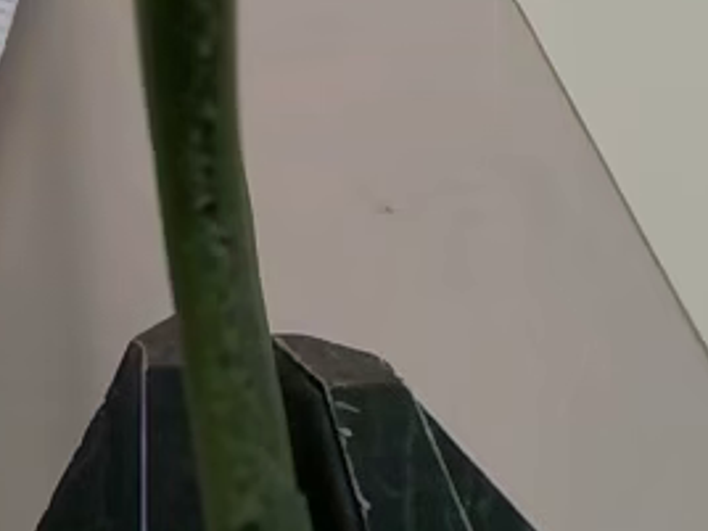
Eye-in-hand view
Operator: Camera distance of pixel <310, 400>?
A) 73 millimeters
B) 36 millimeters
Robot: A)
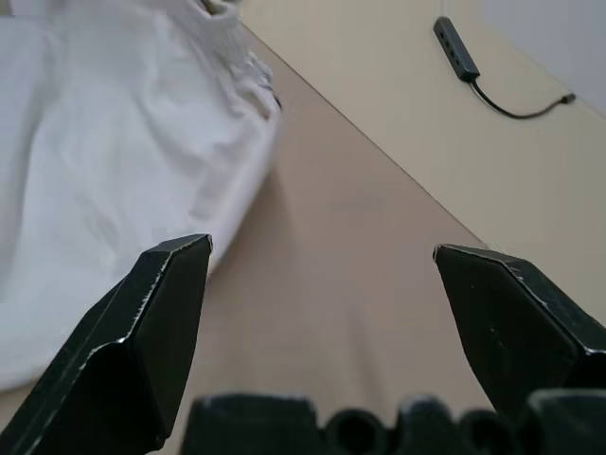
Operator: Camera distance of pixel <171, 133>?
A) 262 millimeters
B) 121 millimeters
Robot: A)
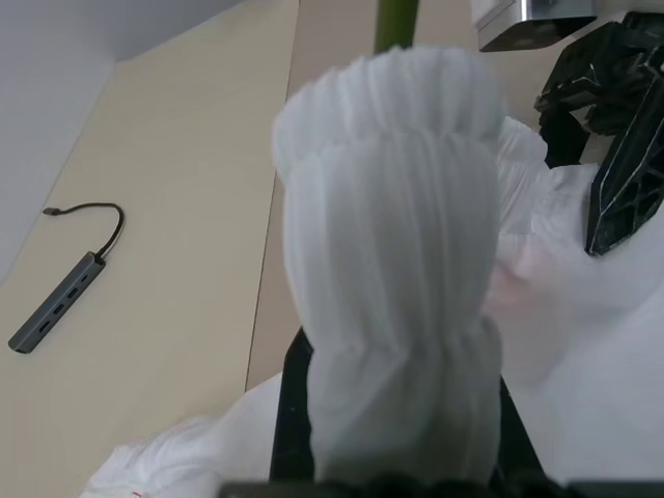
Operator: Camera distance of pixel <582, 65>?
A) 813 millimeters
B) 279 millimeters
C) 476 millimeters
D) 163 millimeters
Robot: D)
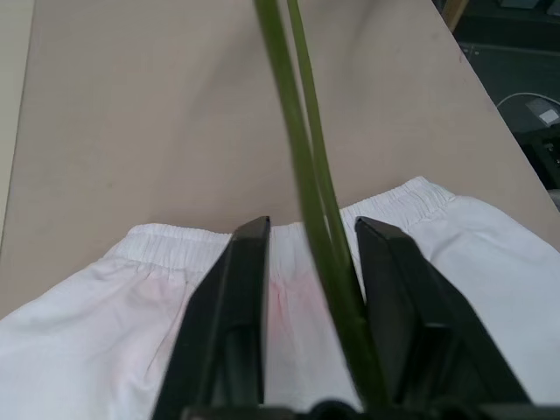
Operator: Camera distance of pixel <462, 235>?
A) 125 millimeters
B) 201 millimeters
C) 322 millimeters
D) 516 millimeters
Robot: B)
